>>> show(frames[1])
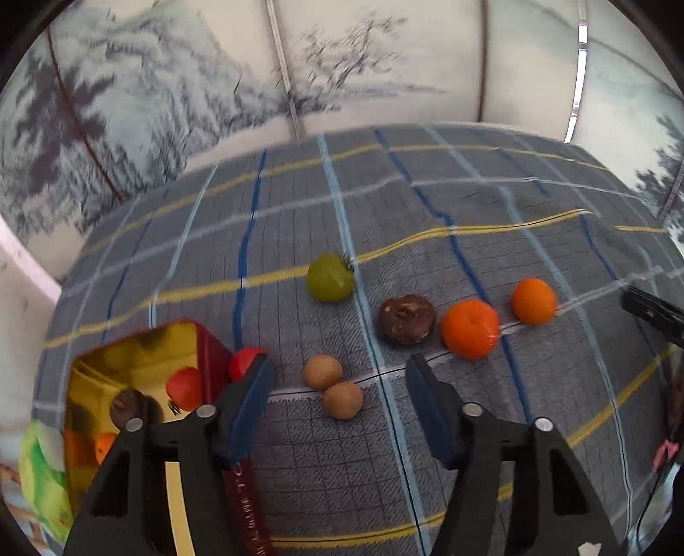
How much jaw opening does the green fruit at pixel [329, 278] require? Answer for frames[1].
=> Maybe 36 mm.
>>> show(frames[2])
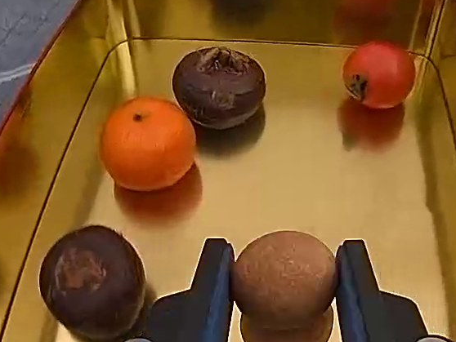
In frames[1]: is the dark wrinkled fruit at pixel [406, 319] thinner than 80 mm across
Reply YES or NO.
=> YES
